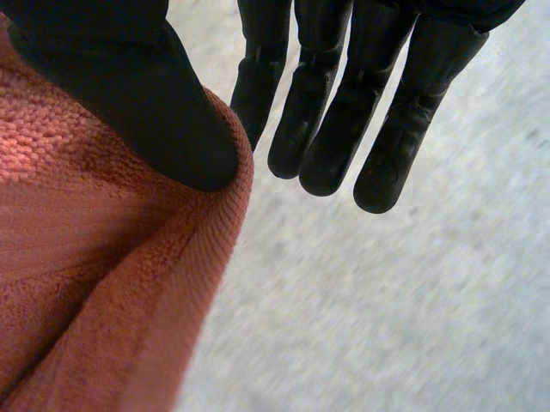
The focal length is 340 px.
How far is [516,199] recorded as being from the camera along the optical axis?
600mm

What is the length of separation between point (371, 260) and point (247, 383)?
311mm

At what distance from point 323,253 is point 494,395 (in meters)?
0.356

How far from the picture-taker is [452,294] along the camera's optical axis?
1.914 feet

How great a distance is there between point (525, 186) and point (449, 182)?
13.1cm

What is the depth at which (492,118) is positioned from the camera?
63.3cm

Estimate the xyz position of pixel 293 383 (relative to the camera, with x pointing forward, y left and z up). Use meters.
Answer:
(0.586, -0.037, -0.314)

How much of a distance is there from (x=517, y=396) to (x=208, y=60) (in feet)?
2.726

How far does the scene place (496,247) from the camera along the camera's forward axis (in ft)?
1.934

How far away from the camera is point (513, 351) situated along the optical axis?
0.556 metres

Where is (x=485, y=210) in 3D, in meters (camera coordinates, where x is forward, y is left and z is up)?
(0.603, -0.384, -0.013)

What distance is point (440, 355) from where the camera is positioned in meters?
0.568

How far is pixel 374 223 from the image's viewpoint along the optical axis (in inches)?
24.49

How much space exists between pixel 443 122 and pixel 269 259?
422 mm

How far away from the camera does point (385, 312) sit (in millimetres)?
591

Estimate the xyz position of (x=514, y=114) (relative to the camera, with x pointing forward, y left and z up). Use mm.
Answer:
(630, -455, 167)

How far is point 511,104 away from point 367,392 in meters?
0.590

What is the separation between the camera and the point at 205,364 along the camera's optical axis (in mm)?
610
